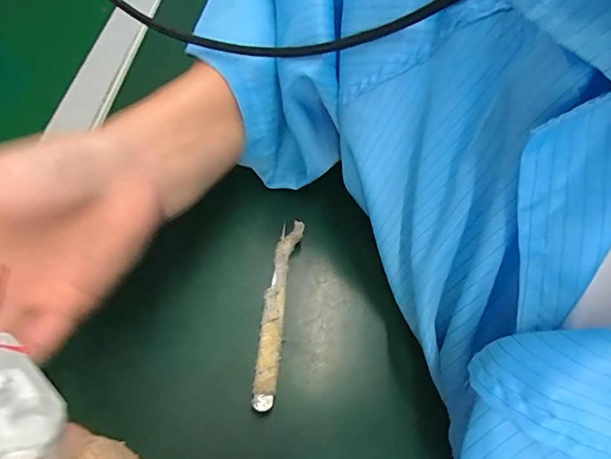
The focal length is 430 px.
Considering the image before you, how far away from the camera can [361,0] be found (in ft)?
0.745

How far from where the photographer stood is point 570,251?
143 mm

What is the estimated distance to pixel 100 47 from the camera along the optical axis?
0.418m

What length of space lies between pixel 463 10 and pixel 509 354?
0.153 metres

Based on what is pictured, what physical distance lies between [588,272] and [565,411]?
0.154ft

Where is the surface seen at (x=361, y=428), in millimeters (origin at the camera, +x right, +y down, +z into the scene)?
(47, 166, 347)

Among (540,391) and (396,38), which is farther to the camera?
(396,38)

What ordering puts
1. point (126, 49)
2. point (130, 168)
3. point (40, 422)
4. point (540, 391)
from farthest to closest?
point (126, 49) > point (130, 168) > point (540, 391) > point (40, 422)

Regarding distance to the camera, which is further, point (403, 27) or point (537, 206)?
point (403, 27)

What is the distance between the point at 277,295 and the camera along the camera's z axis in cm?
26.7

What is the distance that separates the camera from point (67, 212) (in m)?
0.193

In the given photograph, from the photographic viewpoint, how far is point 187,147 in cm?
23.3

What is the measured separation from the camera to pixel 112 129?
0.215 m

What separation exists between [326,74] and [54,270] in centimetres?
17.4

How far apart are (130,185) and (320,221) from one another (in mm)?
145

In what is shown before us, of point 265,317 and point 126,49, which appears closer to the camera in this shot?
point 265,317

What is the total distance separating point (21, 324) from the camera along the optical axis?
203 millimetres

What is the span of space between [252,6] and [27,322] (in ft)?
0.803

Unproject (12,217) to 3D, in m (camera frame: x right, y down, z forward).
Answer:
(-0.122, -0.005, 0.182)

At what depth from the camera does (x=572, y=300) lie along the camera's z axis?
0.472 feet

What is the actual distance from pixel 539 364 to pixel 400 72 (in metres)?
0.160

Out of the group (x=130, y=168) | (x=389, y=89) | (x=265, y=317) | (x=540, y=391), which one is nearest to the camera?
(x=540, y=391)

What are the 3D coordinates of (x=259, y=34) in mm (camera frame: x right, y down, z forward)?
(-30, -129, 289)
